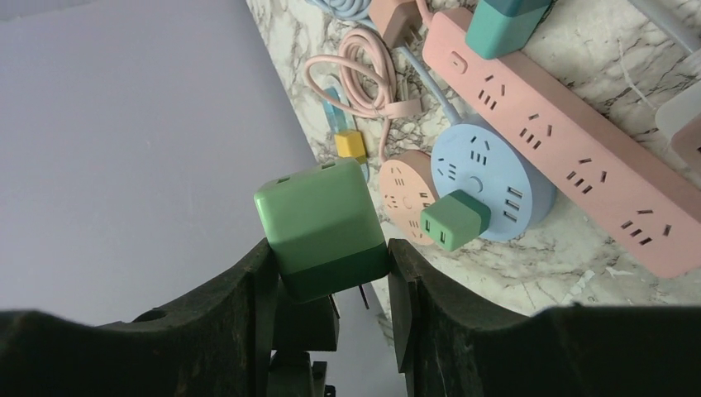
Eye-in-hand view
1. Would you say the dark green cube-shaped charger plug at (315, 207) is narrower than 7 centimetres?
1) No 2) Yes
2
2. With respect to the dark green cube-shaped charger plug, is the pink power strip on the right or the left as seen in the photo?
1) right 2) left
1
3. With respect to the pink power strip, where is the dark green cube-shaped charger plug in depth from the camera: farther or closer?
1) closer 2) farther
1
